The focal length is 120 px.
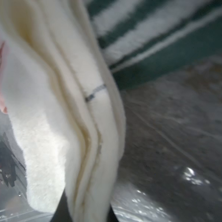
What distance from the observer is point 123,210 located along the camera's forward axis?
4.40 inches

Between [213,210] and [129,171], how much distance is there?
0.046m

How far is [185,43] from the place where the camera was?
0.226 ft

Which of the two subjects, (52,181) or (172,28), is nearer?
(172,28)

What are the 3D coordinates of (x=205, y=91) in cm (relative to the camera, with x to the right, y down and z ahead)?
(4.4, -0.9, 7.1)

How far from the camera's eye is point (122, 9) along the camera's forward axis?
75 mm

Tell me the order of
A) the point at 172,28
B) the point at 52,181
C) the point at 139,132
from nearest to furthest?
1. the point at 172,28
2. the point at 139,132
3. the point at 52,181

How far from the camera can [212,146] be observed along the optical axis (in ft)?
0.244

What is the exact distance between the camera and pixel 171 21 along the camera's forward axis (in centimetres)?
6.9

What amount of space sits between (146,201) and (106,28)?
0.379 feet

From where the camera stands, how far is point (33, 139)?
0.397 feet

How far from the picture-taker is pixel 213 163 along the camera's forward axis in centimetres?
7.6

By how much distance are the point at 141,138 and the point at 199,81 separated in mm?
43

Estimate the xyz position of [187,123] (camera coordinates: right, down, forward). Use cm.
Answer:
(4.0, 0.6, 7.7)

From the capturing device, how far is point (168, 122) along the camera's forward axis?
3.21 inches

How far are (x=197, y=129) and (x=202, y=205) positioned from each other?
0.041m

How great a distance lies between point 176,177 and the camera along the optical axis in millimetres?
86

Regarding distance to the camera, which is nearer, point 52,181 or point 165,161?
point 165,161

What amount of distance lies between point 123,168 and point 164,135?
4.1cm

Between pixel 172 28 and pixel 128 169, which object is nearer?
pixel 172 28

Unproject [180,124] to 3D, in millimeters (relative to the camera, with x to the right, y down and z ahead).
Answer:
(37, 7, 79)

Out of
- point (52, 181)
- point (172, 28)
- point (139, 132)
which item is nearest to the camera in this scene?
point (172, 28)
